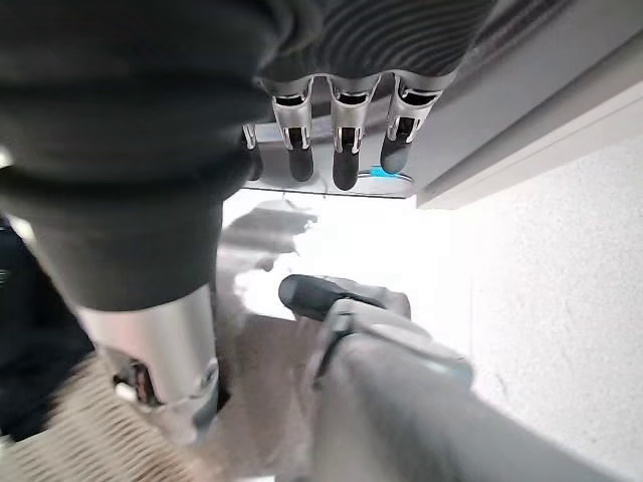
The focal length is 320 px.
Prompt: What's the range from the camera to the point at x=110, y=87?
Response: I'd say 4.2cm.

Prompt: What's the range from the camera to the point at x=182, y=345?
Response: I'd say 7.4cm.

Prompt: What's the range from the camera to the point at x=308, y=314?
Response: I'd say 54.4cm.

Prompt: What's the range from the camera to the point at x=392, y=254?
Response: I'd say 56.0cm.

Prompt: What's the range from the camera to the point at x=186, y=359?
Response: I'd say 7.7cm.

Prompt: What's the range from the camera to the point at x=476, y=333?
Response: I'd say 53.9cm.

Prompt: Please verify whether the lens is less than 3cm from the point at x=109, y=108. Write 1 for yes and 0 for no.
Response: 0

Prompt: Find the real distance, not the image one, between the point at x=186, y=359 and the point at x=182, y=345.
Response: It's about 0.5cm.

